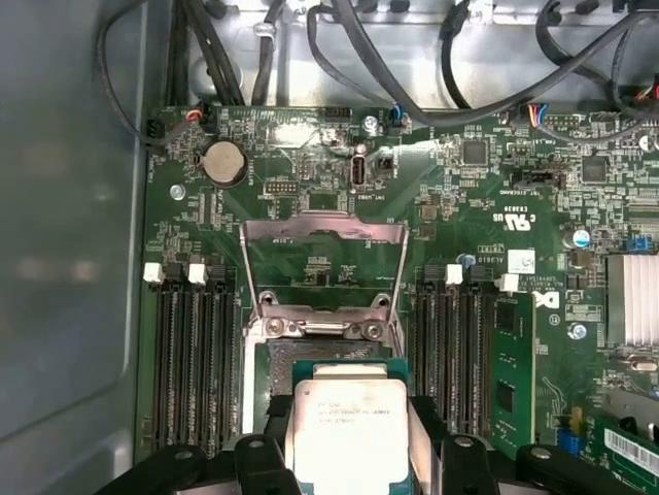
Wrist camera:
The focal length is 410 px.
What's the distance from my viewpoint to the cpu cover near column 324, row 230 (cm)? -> Roughly 19.8 centimeters from the viewpoint.
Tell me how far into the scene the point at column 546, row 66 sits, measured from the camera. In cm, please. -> Approximately 21.5 centimeters.
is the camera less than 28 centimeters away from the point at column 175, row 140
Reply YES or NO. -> YES.
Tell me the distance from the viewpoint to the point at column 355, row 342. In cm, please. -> Roughly 19.0 centimeters from the viewpoint.
